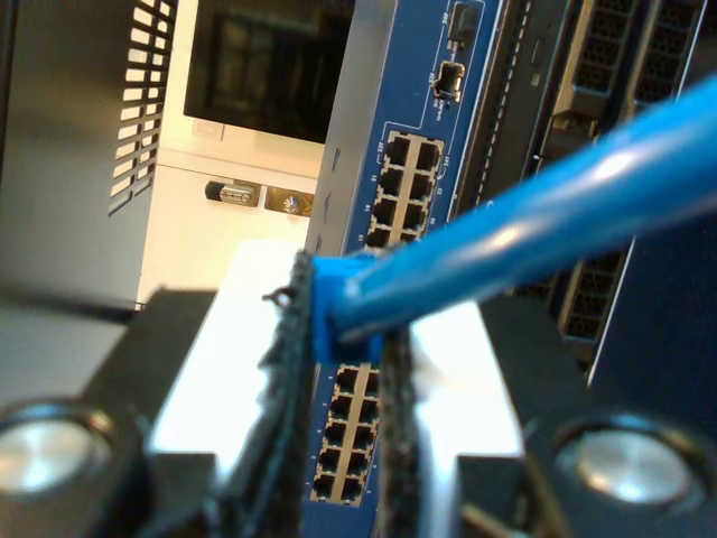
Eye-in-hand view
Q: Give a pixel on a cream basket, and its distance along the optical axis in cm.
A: Can't see any cream basket
Q: Find the dark-blue network switch and give the pixel.
A: (392, 135)
Q: Distance from camera: which is greater, point (219, 402) or point (376, 54)?
A: Point (376, 54)
